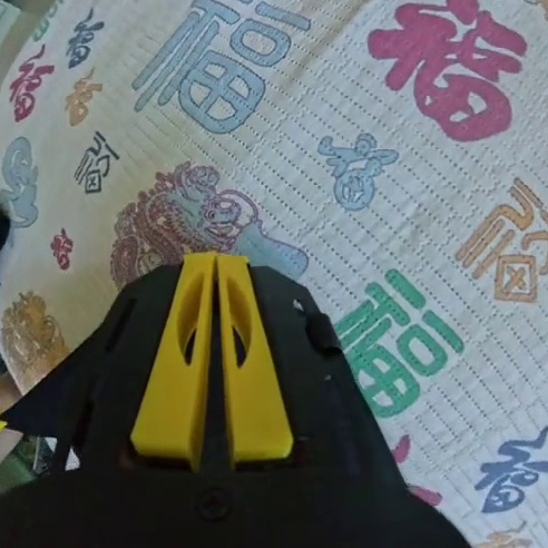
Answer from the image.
The distance between the lens and the point at (185,232) is 0.29 m.
Looking at the point at (28,16) and the point at (441,467), the camera sits closer to the point at (441,467).
Measured from the camera, the closer of the point at (166,254) and the point at (442,306) is the point at (442,306).
Of the point at (123,203) and the point at (385,12), the one with the larger depth is the point at (123,203).
